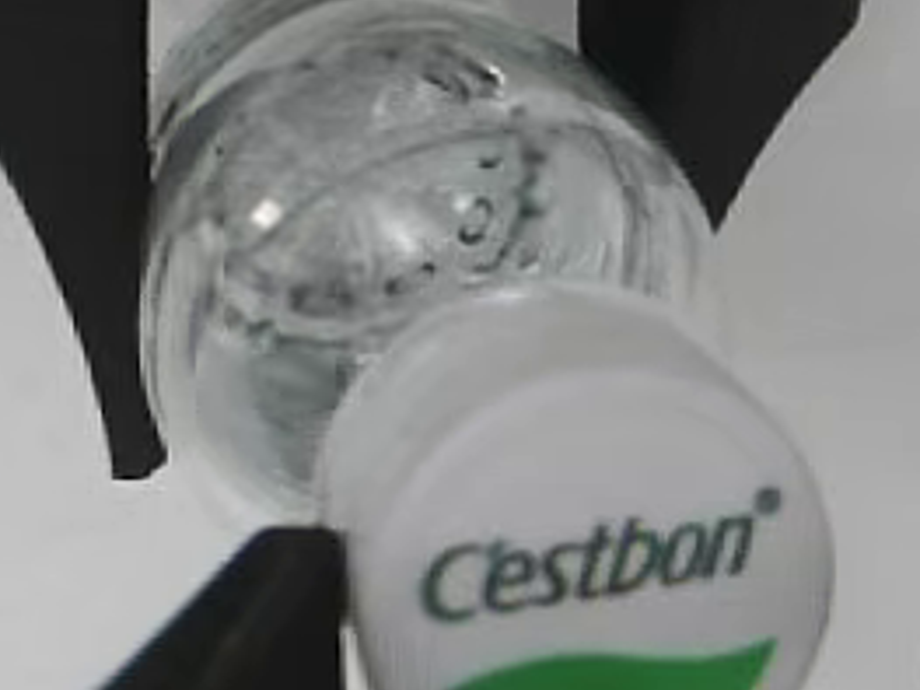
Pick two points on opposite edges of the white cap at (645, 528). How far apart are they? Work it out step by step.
Physical span: about 2.9 cm
Edge pixels: (350, 608), (816, 483)
Span in pixels = sqrt((816 - 350)^2 + (608 - 483)^2) = 482 px
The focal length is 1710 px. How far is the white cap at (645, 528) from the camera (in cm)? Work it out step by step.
Depth = focal length * physical span / span in pixels = 1710 * 2.9 / 482 = 10.3 cm
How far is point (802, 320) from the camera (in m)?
0.29
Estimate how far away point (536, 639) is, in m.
0.10
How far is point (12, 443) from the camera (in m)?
0.28
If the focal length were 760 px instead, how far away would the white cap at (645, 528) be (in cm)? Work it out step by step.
Depth = focal length * physical span / span in pixels = 760 * 2.9 / 482 = 4.6 cm
